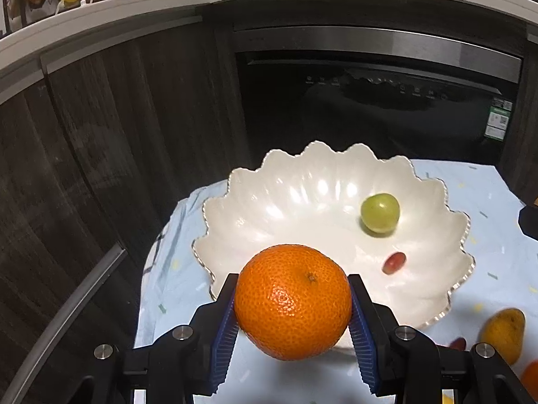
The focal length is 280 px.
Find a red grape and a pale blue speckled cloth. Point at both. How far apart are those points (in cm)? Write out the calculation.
Red grape: at (394, 262), depth ≈ 27.9 cm
Pale blue speckled cloth: at (517, 265), depth ≈ 26.6 cm
Gap across the image ≈ 18.3 cm
Depth gap = 27.9 - 26.6 = 1.3 cm
Total distance = sqrt(gap across the image^2 + depth gap^2) = sqrt(18.3^2 + 1.3^2) = 18.3 cm
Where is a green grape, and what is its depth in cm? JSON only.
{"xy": [380, 213], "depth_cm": 30.0}
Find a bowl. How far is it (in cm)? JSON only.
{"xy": [252, 215], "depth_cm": 33.3}
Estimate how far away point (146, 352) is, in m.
0.07
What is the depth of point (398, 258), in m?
0.28
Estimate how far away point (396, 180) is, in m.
0.34
